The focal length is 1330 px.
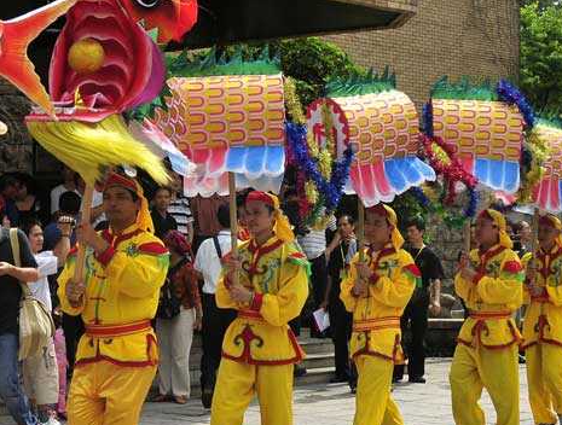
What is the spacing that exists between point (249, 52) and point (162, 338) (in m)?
4.51

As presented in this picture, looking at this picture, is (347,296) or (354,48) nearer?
(347,296)

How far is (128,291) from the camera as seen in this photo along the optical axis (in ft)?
22.5

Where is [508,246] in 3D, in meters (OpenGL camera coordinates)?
(1.65, -0.25, -9.79)

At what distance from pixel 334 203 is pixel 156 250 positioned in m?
1.48

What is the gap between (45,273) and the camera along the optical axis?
9711 millimetres

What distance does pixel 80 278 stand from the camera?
681cm

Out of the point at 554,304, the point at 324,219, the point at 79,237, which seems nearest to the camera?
the point at 79,237

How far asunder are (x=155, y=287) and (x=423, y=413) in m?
5.37

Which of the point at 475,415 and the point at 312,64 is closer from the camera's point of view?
the point at 475,415

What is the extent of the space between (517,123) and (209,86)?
2.61 meters

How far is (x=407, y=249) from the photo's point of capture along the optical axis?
1433cm

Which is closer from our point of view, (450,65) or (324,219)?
(324,219)

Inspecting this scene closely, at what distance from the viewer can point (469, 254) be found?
32.4ft

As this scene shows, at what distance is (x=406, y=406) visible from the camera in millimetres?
12209

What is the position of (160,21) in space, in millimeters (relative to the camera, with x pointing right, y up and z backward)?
(-603, 956, -6654)

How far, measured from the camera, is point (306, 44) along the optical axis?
54.5ft

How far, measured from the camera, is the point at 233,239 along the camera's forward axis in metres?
7.79

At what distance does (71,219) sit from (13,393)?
1.39 meters

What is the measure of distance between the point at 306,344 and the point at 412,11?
12.5ft

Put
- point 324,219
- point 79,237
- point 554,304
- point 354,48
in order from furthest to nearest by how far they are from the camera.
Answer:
point 354,48 → point 554,304 → point 324,219 → point 79,237

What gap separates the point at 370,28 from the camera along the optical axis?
15.4 m

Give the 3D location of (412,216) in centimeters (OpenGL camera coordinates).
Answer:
(146, -5, -1492)
